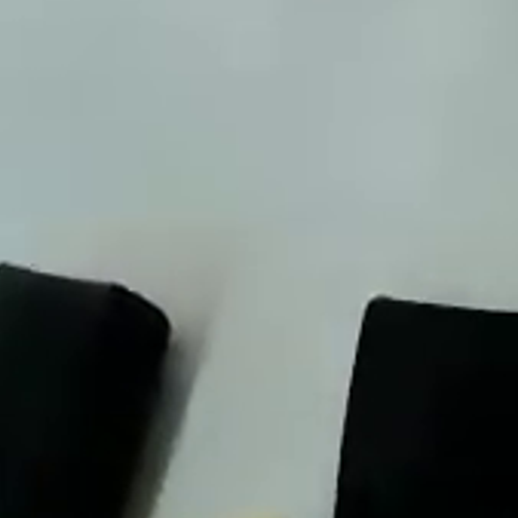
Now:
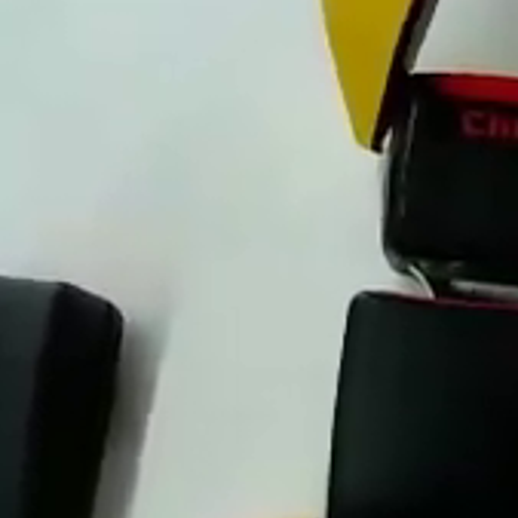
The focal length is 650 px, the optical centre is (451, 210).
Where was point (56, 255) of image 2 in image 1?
[112, 261]
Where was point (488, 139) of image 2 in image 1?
moved
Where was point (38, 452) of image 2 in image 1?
[81, 429]
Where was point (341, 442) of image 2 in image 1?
[355, 425]
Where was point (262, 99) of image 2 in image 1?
[306, 135]
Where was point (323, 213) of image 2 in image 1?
[357, 235]
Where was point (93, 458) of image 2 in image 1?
[132, 444]
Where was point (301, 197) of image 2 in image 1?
[338, 221]
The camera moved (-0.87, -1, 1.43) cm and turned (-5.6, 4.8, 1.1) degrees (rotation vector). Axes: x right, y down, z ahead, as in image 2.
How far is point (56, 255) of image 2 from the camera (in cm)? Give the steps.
Same point in image 1: (112, 261)
Lens distortion: too large to triangulate
Depth by eye ≈ 15.1 cm
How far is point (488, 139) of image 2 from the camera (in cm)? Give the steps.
Same point in image 1: it moved, so can't triangulate
Depth by eye ≈ 13.3 cm
